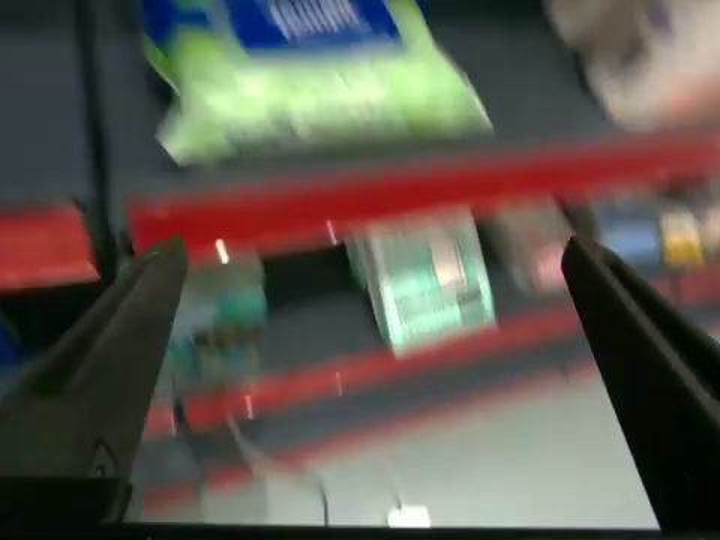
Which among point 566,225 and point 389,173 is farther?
point 566,225

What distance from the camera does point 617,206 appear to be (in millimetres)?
895

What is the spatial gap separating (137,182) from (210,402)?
421 millimetres

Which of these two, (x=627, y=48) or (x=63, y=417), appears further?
(x=627, y=48)

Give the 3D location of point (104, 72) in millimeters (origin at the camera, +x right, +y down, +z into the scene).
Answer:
(-158, -122, 298)

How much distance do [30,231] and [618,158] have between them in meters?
0.40

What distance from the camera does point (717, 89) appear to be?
0.38 metres

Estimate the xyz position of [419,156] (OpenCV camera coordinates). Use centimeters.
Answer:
(3.9, -7.4, 32.4)

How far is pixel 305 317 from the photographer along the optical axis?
706 millimetres

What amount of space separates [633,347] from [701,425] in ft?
0.07

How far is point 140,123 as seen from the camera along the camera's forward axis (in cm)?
28.5

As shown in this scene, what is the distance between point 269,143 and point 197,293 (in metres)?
0.23

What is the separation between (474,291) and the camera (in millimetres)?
767

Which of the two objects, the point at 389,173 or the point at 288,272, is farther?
the point at 288,272

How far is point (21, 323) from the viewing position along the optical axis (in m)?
0.59

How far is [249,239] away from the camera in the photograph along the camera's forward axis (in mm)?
294

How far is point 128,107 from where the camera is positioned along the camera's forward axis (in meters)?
0.29

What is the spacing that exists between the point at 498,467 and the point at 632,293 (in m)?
1.04

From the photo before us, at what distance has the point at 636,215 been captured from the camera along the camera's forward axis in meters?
0.90

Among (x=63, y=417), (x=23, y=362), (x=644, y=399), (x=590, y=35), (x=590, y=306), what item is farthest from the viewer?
(x=23, y=362)

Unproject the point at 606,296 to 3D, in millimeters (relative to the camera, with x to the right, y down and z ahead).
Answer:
(53, 6, 109)

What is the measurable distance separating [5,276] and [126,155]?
0.09 m

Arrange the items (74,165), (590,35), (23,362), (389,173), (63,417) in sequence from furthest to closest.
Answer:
1. (23,362)
2. (590,35)
3. (389,173)
4. (74,165)
5. (63,417)
